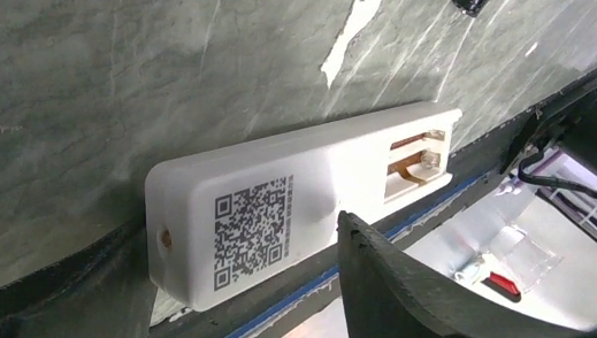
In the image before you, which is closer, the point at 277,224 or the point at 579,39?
the point at 277,224

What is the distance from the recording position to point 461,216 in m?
0.503

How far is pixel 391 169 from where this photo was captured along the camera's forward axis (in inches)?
7.81

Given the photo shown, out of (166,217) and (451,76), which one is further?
(451,76)

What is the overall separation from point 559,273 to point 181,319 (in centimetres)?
105.7

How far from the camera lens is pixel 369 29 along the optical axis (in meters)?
0.157

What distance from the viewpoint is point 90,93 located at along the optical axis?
0.333 feet

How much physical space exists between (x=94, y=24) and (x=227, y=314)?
18.4cm

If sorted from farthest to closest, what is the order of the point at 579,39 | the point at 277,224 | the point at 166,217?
the point at 579,39 > the point at 277,224 > the point at 166,217

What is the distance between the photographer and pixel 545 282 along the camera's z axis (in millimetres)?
1110

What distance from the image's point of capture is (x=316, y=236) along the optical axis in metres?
0.159

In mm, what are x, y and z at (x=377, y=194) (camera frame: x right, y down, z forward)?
(29, 9, 184)

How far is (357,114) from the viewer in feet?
0.632

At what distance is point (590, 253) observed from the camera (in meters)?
0.998

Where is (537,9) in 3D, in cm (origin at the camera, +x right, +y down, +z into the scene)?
(11.7, -7.8, 24.8)

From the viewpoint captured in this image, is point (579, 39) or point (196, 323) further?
point (579, 39)

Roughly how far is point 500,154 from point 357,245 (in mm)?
332

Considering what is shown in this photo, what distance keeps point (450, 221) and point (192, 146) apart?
0.374m

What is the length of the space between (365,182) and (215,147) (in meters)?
0.056

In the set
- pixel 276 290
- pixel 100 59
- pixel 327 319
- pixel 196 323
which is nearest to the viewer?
pixel 100 59

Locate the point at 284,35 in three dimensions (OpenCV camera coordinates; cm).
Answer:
(-0.4, -3.6, 13.1)

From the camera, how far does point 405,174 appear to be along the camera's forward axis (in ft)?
0.677
